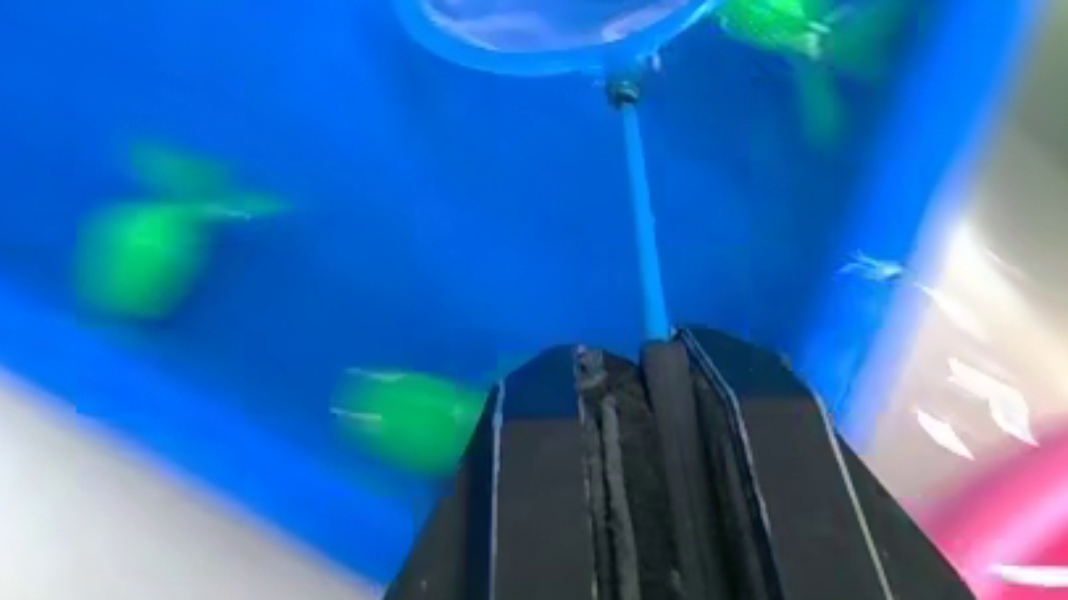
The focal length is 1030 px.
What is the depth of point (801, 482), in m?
0.065
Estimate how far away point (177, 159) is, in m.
0.203
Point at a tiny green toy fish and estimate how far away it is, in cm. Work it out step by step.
Position in the image: (145, 248)
Edge pixels: (115, 313), (219, 167)
Size in the image = √((219 - 115)² + (313 - 167)²) = 179 px
Real size ≈ 3.4 cm
Distance from the camera = focal length × real size / size in the image = 1030 × 3.4 / 179 = 19.6 cm
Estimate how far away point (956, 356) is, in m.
0.191
